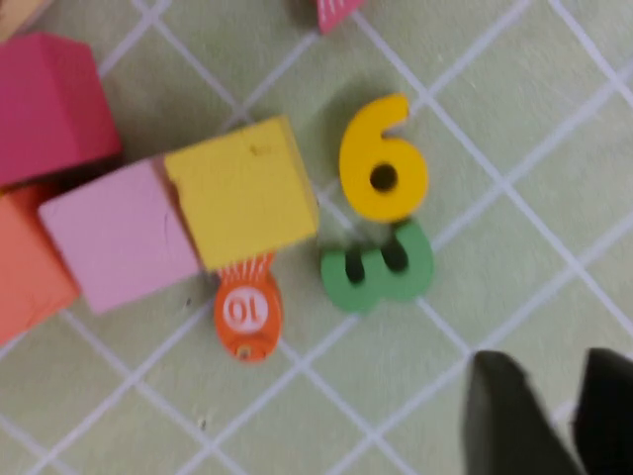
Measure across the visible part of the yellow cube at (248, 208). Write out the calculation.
Physical size ≈ 3.3 cm
Endpoints: (224, 136), (263, 252)
Size in the image = √((263 − 224)² + (252 − 136)²) = 122 px
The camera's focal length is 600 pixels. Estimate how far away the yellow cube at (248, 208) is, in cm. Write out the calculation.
Depth = focal length × physical size / size in the image = 600 × 3.3 / 122 = 16.2 cm
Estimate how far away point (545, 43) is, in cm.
18.9
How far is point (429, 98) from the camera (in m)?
0.194
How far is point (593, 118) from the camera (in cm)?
19.4
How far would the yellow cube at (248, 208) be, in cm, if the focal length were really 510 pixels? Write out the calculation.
Depth = focal length × physical size / size in the image = 510 × 3.3 / 122 = 13.8 cm
